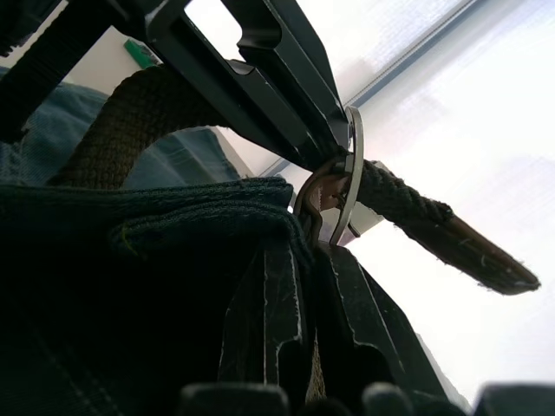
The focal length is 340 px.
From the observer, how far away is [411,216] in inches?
4.11

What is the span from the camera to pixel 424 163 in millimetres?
780

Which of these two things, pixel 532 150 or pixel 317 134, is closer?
pixel 317 134

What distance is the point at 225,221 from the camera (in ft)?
0.266

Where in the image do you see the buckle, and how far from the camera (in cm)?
[348, 186], 10.7 cm

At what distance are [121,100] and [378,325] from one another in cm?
9.9

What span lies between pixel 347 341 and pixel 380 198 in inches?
2.21

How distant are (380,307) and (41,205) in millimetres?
79

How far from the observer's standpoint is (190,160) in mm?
369

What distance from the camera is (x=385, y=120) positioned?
2.607 feet

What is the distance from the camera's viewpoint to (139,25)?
0.267 feet

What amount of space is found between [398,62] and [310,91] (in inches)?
31.39

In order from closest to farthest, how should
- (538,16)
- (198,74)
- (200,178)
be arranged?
(198,74)
(200,178)
(538,16)

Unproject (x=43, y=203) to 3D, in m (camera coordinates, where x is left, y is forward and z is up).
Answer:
(0.055, 0.078, 0.001)

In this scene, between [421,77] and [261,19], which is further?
[421,77]

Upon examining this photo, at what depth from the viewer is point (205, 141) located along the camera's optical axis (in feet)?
1.594

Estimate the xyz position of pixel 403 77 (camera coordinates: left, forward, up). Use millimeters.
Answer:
(-287, 786, 306)

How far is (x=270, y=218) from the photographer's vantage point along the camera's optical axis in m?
0.082
